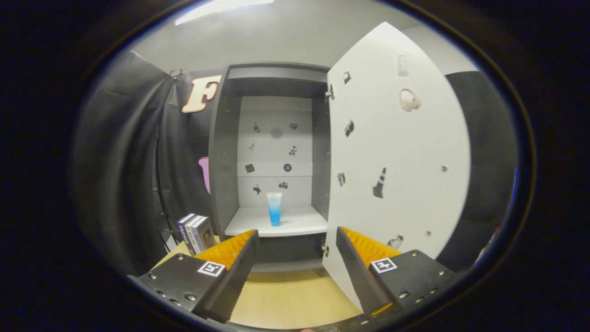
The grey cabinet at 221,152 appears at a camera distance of 42.5cm.
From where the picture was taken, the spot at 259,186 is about 66.3cm away.
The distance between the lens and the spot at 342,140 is 37.5cm.
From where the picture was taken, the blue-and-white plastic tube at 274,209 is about 45.5cm away.
